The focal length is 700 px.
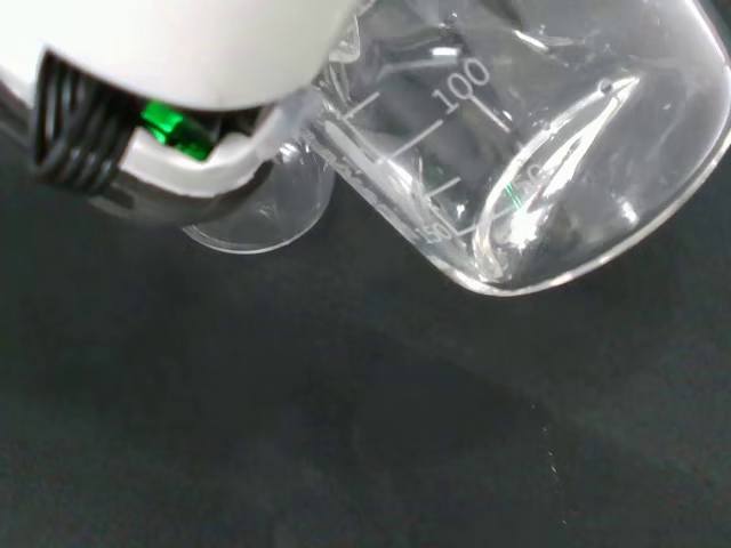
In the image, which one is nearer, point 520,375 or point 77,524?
point 77,524

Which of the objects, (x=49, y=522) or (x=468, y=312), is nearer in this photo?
(x=49, y=522)

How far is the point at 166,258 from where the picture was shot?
0.249 m

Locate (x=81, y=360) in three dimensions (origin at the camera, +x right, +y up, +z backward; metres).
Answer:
(-0.095, -0.028, -0.234)

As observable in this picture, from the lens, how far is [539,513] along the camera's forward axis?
0.223 m

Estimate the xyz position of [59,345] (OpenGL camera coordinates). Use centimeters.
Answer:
(-10.3, -2.4, -23.5)

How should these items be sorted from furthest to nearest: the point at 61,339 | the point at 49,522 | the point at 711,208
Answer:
the point at 711,208 → the point at 61,339 → the point at 49,522

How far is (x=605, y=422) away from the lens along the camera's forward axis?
0.235 meters

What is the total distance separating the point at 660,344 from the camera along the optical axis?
247 mm

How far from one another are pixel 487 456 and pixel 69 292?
0.152 meters

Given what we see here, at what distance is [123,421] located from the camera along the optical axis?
0.226m

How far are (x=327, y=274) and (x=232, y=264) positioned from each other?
0.112ft

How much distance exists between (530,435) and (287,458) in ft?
0.263

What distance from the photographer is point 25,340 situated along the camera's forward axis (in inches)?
9.26

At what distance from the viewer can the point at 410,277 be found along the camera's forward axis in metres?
0.251

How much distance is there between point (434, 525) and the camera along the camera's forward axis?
8.63 inches

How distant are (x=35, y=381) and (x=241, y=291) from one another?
0.072m
